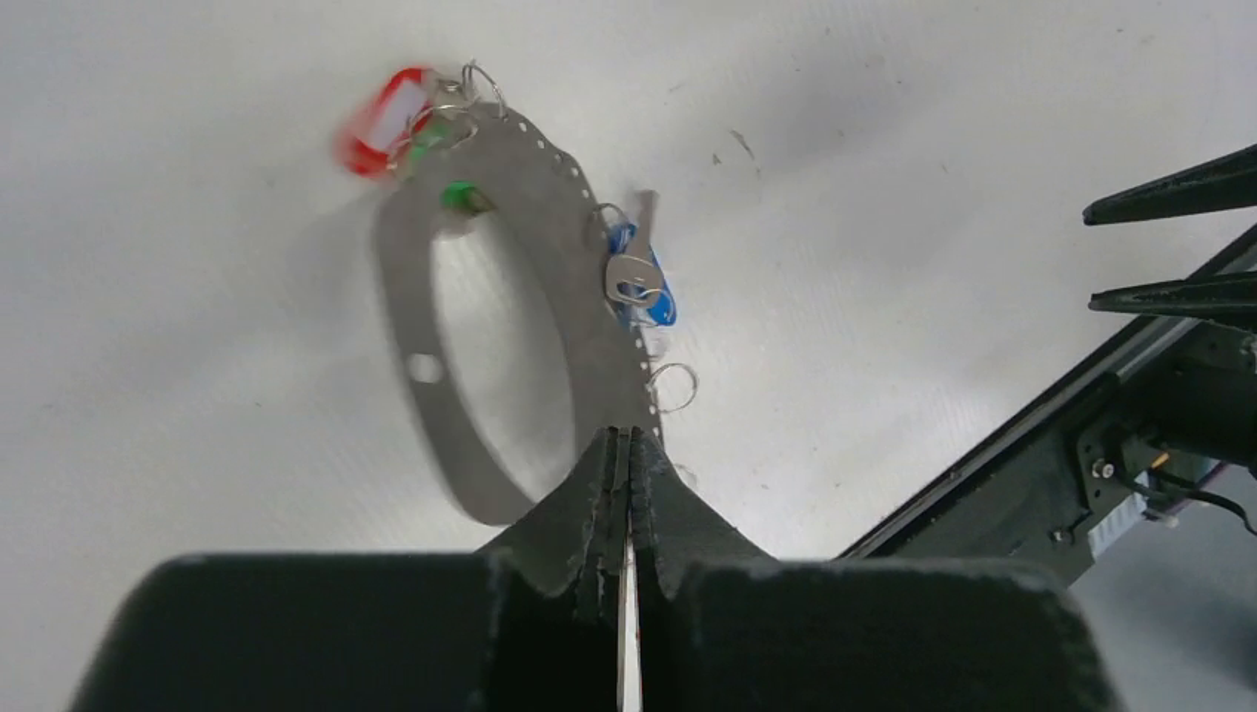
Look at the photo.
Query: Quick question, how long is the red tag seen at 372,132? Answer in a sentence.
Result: My estimate is 47 millimetres.
